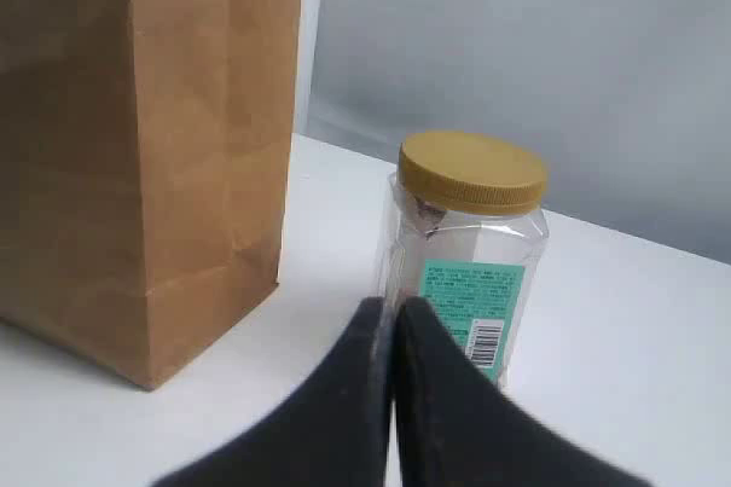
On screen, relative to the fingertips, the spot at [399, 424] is lower.
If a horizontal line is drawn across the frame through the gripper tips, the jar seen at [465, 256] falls above it.
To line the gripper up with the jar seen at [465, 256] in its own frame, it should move 5 cm right and 7 cm down.
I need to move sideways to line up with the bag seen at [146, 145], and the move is 12 cm left.
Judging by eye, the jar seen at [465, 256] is 35 cm from the camera.
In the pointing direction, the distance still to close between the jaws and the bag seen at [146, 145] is 20 cm.
